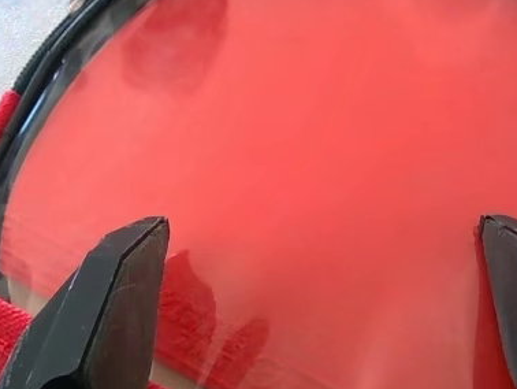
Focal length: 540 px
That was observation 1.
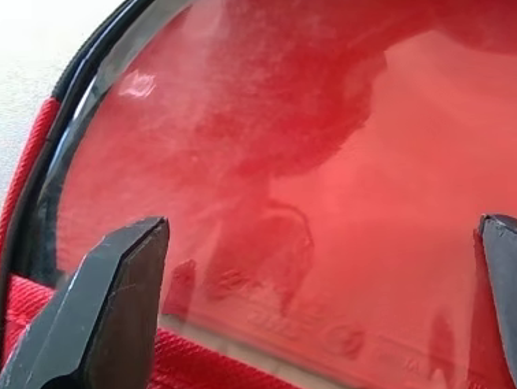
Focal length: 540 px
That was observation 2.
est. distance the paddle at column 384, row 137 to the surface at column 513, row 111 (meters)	0.037
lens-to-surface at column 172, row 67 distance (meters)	0.166
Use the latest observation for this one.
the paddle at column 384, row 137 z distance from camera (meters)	0.154
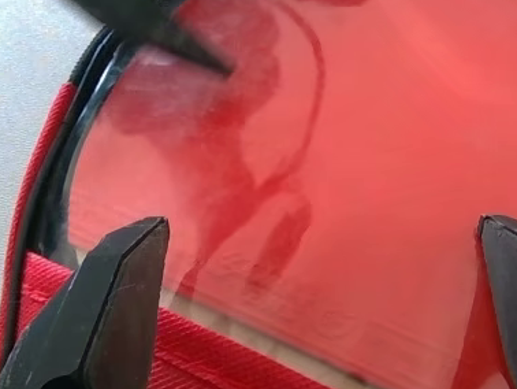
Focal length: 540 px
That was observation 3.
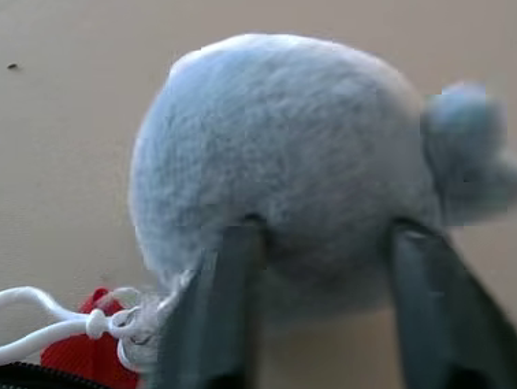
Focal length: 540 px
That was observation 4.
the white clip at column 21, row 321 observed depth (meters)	0.156
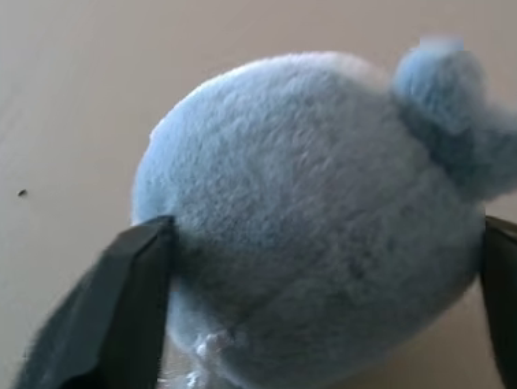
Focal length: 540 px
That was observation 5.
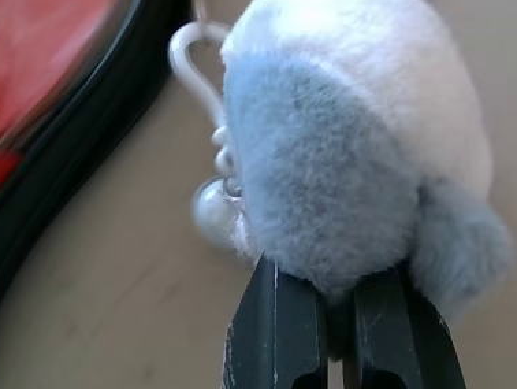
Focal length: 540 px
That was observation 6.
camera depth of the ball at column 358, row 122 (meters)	0.085
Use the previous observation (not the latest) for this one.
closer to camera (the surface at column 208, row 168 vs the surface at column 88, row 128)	surface at column 208, row 168
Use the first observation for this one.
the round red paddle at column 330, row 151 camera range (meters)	0.147
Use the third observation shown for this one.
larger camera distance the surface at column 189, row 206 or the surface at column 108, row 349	surface at column 189, row 206
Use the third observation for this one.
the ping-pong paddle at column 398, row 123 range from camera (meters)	0.156
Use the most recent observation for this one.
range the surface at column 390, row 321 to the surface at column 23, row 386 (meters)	0.110
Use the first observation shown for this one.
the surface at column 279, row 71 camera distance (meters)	0.160
